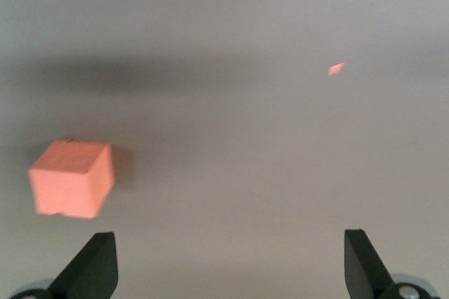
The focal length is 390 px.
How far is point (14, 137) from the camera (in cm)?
46.1
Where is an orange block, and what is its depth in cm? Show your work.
Location: (72, 175)
Endpoints: (29, 174), (113, 182)
Apparent span = √((113 − 29)² + (182 − 174)²) = 84 px
Actual span ≈ 9.4 cm
Distance from the camera = focal length × actual span ÷ apparent span = 390 × 9.4 ÷ 84 = 43.6 cm
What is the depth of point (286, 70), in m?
0.41
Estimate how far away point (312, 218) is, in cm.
49.2
